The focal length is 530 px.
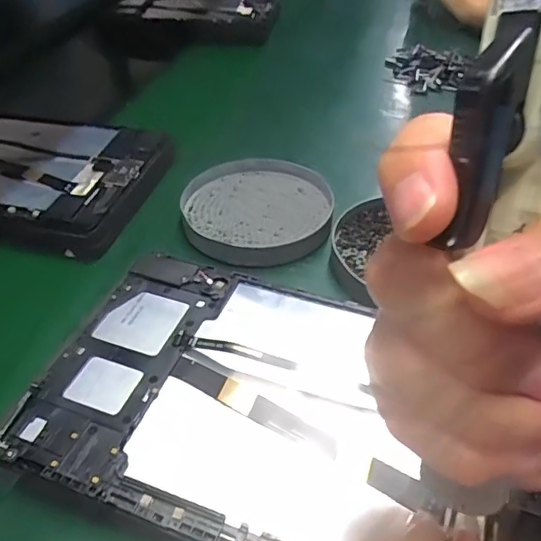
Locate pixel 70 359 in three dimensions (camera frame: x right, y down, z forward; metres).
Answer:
(-0.107, 0.048, 0.283)

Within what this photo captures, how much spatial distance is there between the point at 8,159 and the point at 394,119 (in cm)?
37.5

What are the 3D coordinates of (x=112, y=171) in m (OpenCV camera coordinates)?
(-0.130, -0.081, 0.436)

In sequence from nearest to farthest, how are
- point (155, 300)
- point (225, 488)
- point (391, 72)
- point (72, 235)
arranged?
point (225, 488) < point (155, 300) < point (72, 235) < point (391, 72)

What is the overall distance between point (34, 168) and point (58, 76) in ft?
4.00

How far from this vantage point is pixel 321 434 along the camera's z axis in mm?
250

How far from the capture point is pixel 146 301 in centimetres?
31.6

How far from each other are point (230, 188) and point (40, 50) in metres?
1.28

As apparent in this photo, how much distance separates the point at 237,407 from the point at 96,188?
242mm

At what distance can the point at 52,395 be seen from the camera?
265 mm

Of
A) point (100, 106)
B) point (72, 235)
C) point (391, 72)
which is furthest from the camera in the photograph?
point (100, 106)

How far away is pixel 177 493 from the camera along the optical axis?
0.23m

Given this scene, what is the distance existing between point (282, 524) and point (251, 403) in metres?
0.06

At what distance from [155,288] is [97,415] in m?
0.09

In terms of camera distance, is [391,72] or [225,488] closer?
[225,488]

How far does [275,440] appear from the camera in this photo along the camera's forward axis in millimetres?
248

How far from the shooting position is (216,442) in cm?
24.7

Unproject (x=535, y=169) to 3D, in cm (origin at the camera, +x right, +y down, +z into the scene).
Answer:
(6.1, -2.3, 12.2)

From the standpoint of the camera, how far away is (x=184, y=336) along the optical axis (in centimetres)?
28.9

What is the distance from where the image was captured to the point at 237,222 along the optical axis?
39.9cm

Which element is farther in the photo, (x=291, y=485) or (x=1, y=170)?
(x=1, y=170)

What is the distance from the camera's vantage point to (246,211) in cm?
41.0
